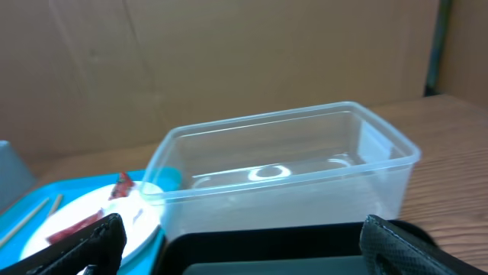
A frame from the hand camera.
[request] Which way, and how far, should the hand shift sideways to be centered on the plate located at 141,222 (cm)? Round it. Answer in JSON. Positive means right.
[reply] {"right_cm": -15}
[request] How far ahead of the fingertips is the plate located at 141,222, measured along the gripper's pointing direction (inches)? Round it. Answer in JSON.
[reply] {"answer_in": 8}
